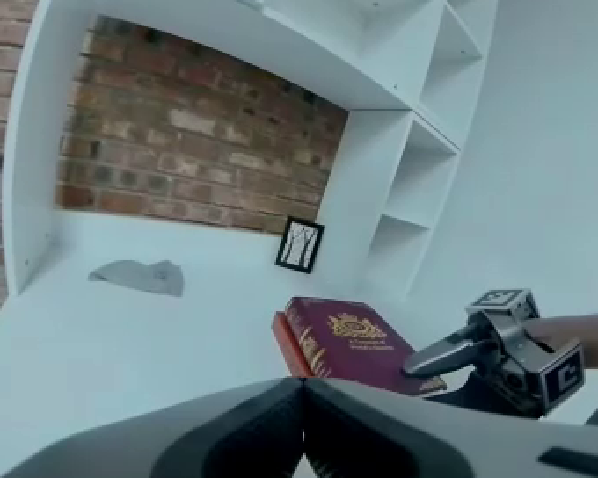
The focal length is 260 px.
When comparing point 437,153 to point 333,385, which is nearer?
point 333,385

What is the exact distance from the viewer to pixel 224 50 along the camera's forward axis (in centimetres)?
50.9

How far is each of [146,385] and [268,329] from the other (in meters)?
0.230

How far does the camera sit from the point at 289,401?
89 mm

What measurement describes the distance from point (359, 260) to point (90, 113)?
0.726 metres

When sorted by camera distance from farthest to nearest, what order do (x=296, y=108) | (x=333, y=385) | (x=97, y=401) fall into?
1. (x=296, y=108)
2. (x=97, y=401)
3. (x=333, y=385)

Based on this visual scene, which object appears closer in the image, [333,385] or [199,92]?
[333,385]

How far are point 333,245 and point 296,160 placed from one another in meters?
0.281

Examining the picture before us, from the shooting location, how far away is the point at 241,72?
2.010 feet

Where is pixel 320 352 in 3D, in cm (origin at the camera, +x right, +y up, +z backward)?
(2.8, -14.2, -31.5)

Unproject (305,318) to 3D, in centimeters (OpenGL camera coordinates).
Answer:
(0.9, -11.6, -37.5)

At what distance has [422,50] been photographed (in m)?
0.523

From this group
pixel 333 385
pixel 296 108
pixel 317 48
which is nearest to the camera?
pixel 333 385

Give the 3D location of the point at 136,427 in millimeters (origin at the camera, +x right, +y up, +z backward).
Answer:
(-47, -55, -60)

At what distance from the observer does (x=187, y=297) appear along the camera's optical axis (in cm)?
46.3

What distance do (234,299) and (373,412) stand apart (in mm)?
474

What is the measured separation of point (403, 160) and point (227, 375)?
84.7 centimetres

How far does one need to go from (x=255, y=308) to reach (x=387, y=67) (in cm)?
66.3

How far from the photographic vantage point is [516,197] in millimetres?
813

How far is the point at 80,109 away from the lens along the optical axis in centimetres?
46.0

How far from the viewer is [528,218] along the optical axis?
77.1 centimetres

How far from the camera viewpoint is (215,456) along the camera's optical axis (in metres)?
0.054

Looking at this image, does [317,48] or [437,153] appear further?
[437,153]
